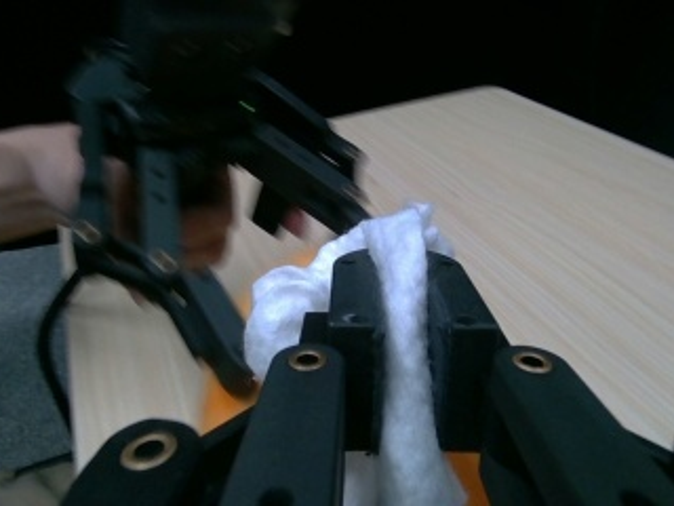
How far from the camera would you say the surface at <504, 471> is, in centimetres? approx. 6.4 centimetres
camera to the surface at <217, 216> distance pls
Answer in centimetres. approx. 20.5 centimetres
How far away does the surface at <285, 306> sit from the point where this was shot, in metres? approx. 0.085 metres
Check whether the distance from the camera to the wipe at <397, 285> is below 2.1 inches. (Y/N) N
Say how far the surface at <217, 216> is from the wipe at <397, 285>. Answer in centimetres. approx. 13.4 centimetres
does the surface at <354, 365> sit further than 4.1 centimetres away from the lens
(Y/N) Y
